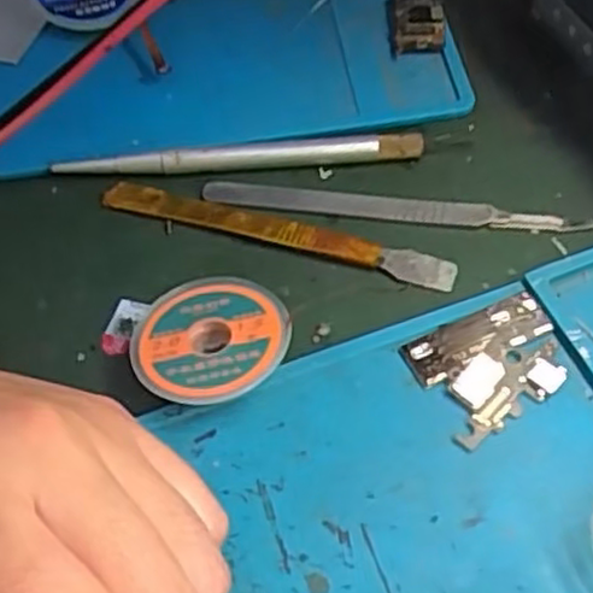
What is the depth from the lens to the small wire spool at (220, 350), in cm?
24.3
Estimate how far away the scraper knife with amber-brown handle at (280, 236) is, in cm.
27.2
